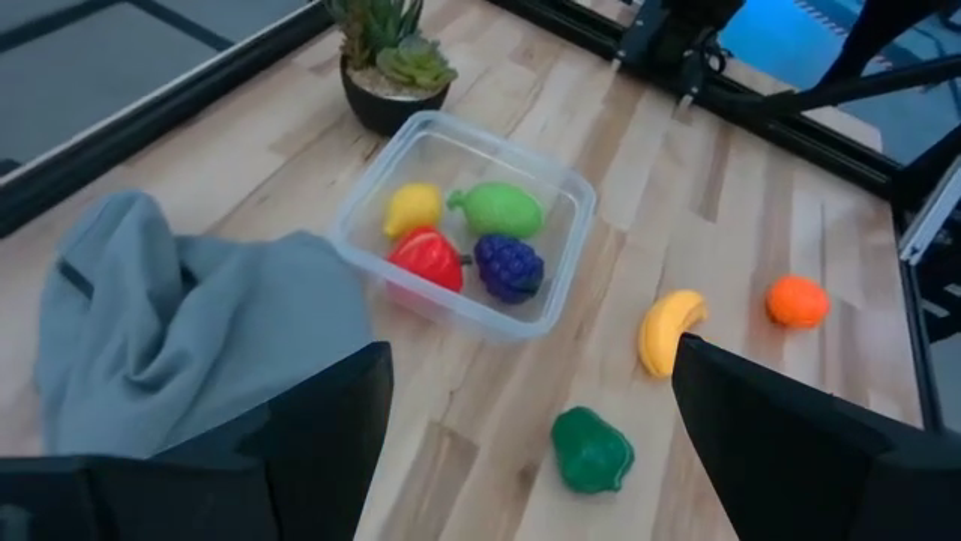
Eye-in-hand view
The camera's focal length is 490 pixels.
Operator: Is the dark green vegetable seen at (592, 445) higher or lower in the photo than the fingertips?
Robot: Lower
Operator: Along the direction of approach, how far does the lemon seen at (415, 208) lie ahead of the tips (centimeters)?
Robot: 28.5 cm
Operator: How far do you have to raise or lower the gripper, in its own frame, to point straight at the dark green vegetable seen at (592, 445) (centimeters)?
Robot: 15.6 cm down
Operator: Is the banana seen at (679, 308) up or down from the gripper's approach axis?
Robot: Down
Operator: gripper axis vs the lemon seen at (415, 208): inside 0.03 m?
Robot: No
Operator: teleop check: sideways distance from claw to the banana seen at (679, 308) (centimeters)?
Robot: 15.4 cm right
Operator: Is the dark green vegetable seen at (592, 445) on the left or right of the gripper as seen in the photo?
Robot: Right
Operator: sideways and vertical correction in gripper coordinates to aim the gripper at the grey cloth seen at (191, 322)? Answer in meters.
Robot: 0.170 m left, then 0.058 m down
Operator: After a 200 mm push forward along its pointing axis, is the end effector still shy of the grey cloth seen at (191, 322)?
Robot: No
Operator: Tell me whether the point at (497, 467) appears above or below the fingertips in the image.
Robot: Below
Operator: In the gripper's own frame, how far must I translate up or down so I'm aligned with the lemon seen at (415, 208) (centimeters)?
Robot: 2.6 cm down
